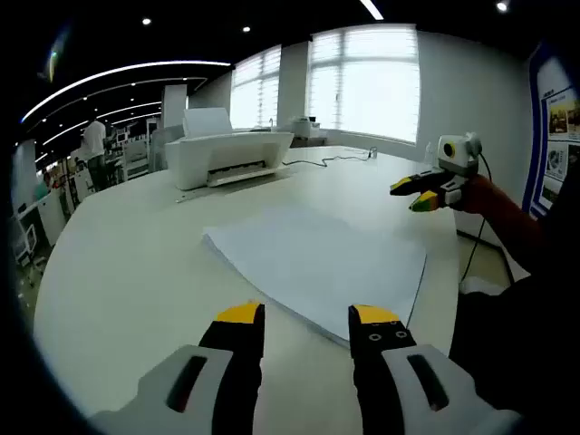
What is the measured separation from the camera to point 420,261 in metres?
0.246

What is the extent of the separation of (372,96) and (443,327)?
2687 mm

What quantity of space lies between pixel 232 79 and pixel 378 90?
3.629 meters

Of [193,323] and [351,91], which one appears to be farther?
[351,91]

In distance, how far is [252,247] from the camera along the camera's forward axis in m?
0.270

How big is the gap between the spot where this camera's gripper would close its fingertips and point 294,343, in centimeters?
6.3

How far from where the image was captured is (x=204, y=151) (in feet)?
1.461

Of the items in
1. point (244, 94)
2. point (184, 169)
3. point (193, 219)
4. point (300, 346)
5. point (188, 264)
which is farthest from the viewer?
point (244, 94)

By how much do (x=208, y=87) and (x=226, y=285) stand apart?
6316 mm

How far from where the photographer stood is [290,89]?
2.722 m

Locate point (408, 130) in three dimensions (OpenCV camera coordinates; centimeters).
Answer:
(130.3, -107.2, 193.2)

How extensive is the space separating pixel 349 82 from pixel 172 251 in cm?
286.3

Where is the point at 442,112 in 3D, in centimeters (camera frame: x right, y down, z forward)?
(164.9, -123.5, 154.3)

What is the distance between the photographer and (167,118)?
3.747 m

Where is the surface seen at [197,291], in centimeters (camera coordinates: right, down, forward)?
(-12.2, 8.5, 18.3)

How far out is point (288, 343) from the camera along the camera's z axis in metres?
0.141

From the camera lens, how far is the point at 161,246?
248mm

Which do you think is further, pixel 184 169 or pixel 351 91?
pixel 351 91

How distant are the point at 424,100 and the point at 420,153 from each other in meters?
0.700

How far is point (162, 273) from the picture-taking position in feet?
0.644

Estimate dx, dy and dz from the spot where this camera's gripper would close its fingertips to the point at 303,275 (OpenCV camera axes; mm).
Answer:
(3, 19, 100)

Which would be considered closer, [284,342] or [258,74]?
[284,342]

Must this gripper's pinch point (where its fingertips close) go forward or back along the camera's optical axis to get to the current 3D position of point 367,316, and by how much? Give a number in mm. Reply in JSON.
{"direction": "back", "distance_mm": 37}

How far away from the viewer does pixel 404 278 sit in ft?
0.709

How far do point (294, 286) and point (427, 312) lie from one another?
0.521 feet

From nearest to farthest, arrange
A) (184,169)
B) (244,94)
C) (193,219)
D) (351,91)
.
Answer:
(193,219), (184,169), (351,91), (244,94)

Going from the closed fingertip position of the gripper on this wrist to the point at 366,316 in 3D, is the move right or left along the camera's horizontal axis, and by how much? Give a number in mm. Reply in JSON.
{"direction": "right", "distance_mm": 36}
